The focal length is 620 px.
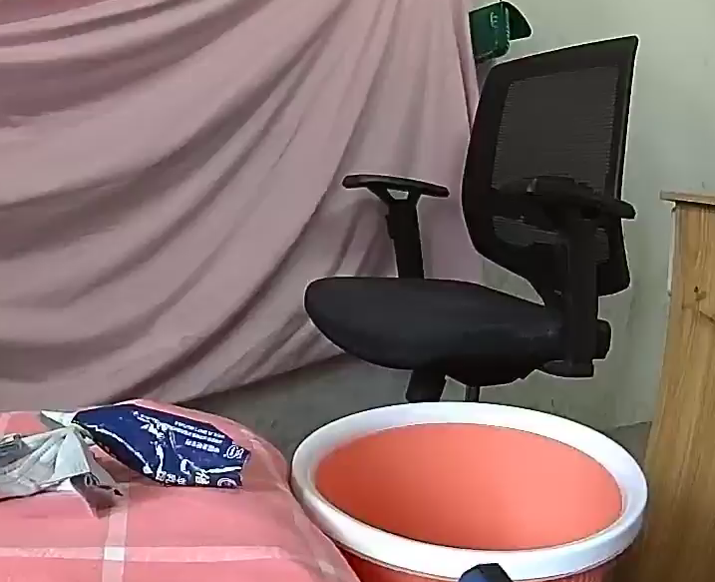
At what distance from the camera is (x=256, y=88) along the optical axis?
1200 mm

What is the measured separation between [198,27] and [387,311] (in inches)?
27.83

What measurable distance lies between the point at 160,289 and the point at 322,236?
34.9 centimetres

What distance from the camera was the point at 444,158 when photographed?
1350mm

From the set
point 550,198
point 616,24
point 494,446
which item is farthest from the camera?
point 616,24

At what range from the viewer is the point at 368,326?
0.866m

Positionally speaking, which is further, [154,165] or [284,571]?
[154,165]

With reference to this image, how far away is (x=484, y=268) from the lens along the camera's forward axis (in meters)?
1.387

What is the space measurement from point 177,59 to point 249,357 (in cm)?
63.2

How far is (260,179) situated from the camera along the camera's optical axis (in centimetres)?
123.2

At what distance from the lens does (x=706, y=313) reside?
0.779 m

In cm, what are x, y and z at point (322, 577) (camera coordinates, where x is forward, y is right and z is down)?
(25.7, -1.1, 12.8)

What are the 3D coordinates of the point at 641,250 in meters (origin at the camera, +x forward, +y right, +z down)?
(1.753, 0.887, -0.156)

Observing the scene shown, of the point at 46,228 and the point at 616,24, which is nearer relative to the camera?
the point at 46,228

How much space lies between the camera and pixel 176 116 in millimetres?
1142

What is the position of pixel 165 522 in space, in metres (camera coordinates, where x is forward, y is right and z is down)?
(0.285, -0.095, 0.117)

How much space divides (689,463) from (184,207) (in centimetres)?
100.5

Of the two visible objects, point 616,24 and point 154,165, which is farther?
point 616,24

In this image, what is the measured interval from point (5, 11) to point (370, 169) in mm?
813

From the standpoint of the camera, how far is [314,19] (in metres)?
1.238

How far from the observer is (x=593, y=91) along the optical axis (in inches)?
38.96

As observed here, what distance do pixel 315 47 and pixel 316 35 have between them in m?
0.027

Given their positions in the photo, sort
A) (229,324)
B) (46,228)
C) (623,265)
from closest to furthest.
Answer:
(623,265) < (46,228) < (229,324)
